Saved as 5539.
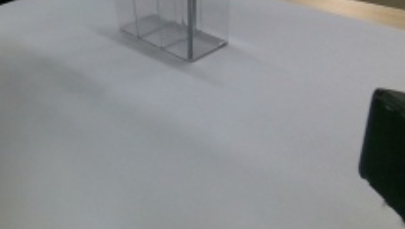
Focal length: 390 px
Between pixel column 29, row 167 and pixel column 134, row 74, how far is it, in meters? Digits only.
0.139

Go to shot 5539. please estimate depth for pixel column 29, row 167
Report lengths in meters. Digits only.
0.264

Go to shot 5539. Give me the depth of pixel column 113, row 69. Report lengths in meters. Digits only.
0.373

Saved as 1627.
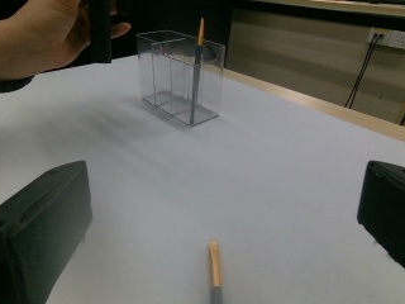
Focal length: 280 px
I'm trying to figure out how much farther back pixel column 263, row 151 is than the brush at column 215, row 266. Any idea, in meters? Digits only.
0.141

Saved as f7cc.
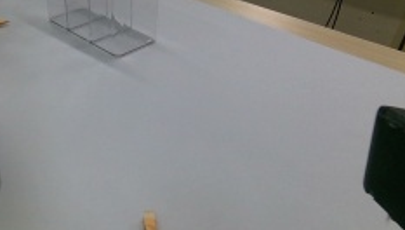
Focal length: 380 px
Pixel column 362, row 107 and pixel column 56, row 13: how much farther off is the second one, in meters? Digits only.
0.054

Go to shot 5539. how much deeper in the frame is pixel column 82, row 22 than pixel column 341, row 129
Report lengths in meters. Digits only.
0.176

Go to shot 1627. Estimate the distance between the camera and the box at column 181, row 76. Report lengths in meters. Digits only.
0.355

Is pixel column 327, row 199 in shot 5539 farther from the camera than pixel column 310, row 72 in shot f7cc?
No.

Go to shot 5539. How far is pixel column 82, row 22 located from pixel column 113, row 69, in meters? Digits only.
0.138

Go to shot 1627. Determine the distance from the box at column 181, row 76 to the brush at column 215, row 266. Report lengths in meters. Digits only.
0.244

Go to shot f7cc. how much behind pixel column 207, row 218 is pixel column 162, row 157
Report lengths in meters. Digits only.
0.035

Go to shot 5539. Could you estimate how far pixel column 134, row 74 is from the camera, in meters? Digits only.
0.364

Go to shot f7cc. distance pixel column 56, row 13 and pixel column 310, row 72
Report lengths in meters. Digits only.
0.277

